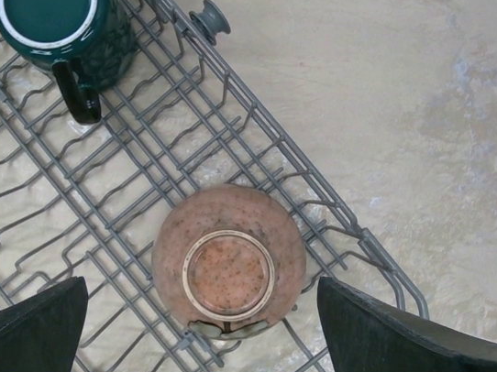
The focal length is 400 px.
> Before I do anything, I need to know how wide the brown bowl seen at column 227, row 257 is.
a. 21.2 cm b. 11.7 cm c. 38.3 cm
b
